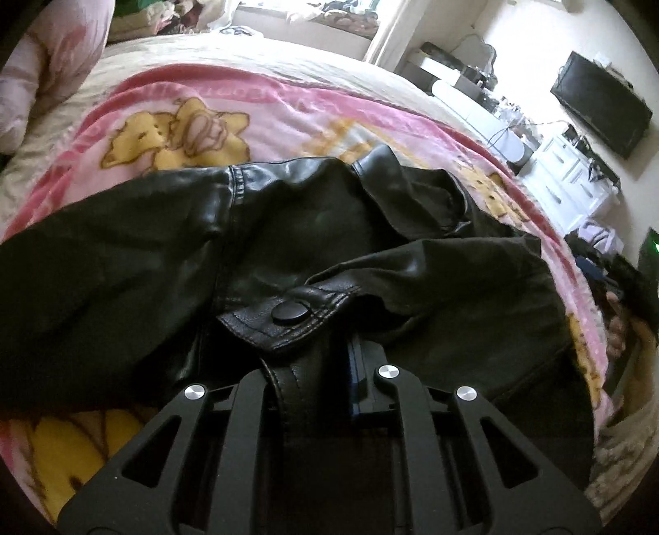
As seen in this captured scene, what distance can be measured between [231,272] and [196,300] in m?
0.03

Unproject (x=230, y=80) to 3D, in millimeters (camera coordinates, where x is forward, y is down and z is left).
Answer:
(372, -356, 192)

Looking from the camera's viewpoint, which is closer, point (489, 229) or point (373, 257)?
point (373, 257)

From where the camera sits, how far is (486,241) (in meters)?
0.22

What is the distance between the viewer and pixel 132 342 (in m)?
0.09

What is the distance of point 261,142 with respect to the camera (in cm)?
27.2

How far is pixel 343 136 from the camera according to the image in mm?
347

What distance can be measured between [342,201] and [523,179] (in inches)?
63.99

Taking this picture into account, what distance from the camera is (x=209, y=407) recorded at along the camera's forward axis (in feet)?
0.21

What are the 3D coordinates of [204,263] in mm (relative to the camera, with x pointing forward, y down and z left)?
(134, 0, 72)

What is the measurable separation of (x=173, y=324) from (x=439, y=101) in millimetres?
2379

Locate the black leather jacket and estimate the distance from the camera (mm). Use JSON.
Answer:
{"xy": [173, 255], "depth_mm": 132}

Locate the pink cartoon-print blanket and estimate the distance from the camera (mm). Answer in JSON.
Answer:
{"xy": [288, 111], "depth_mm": 350}

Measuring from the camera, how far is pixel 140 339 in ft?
0.31

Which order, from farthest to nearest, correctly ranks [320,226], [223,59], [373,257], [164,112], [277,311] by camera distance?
[223,59], [164,112], [320,226], [373,257], [277,311]

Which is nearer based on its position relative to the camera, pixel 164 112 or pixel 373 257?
pixel 373 257

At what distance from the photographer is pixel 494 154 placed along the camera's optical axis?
0.75m

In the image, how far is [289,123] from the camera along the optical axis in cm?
32.6

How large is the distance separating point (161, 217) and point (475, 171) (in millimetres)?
581
